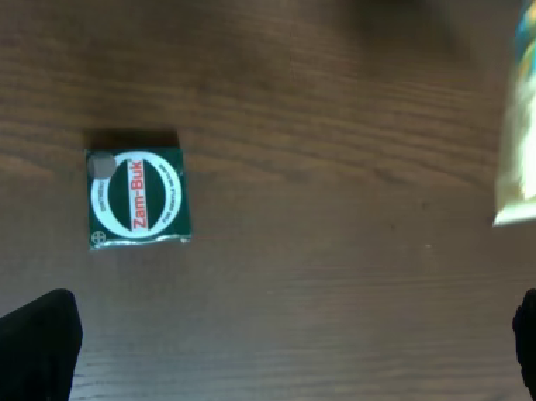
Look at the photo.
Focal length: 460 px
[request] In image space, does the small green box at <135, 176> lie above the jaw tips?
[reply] Yes.
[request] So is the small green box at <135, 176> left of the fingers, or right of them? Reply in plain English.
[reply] Left, no doubt.
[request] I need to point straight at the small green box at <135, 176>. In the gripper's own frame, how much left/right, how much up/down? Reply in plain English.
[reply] Move 10.2 centimeters left and 7.0 centimeters down.
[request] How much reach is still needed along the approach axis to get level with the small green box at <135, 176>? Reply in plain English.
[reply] That'd be 18.8 centimeters.
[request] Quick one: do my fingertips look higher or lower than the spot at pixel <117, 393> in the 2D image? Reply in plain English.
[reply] The fingertips are higher in the 2D image.
